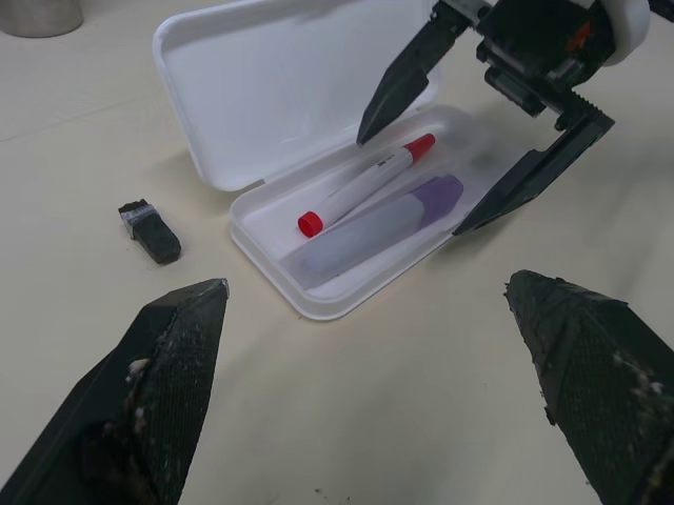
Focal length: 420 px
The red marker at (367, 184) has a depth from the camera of 0.26 m.
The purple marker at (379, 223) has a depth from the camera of 0.23 m.
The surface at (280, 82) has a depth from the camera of 0.23 m.
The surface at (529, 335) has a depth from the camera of 0.09 m.
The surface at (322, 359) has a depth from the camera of 0.19 m.
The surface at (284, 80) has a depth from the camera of 0.23 m.
